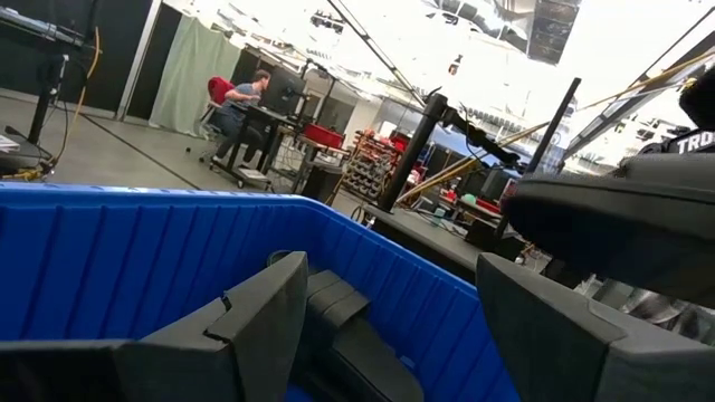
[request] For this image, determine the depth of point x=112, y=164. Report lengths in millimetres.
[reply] 2836 mm.
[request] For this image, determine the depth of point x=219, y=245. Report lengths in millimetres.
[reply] 420 mm.
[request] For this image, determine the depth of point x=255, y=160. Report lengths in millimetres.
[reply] 3755 mm.
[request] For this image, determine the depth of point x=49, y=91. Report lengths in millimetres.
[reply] 2154 mm.
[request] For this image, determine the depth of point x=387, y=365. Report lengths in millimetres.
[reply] 470 mm.
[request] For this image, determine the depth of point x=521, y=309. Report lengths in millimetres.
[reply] 81 mm.
